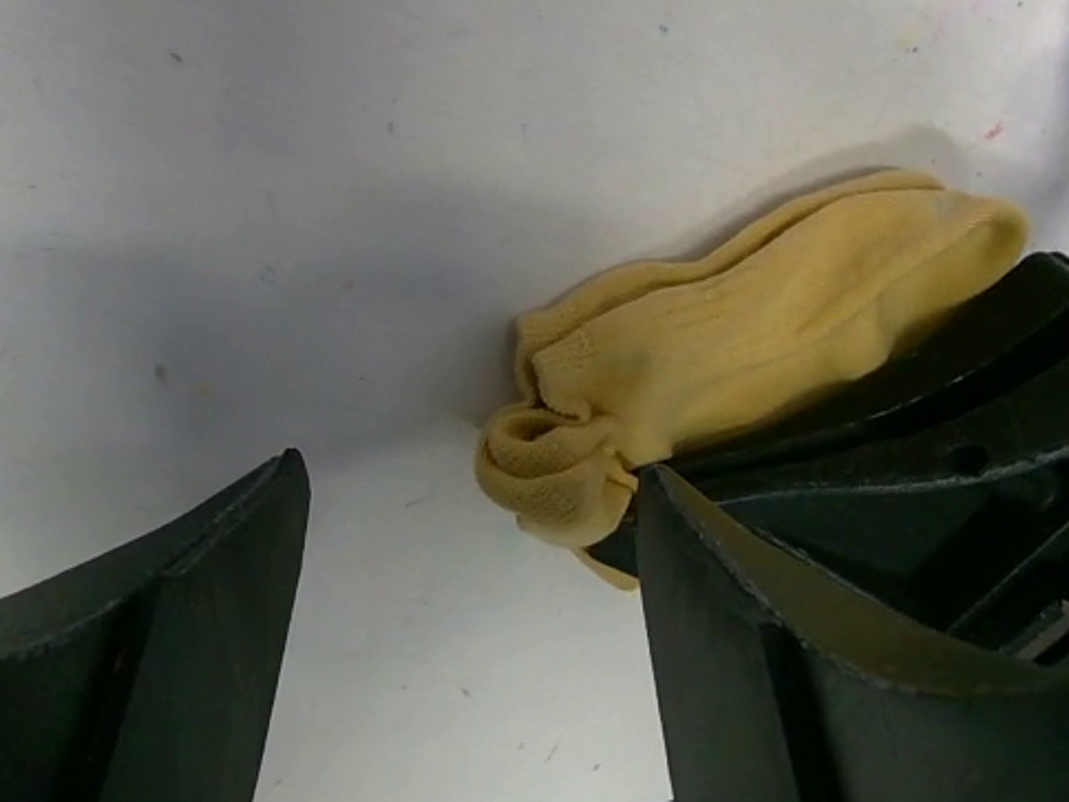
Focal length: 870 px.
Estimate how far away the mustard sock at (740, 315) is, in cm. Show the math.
Physical size ≈ 12.1 cm
Opposite edges: (479, 479), (944, 189)
Size in the image = √((944 − 479)² + (479 − 189)²) = 548 px
Depth = focal length × physical size / size in the image = 870 × 12.1 / 548 = 19.2 cm
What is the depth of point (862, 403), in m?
0.197
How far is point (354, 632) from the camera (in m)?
0.198
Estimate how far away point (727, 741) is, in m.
0.088
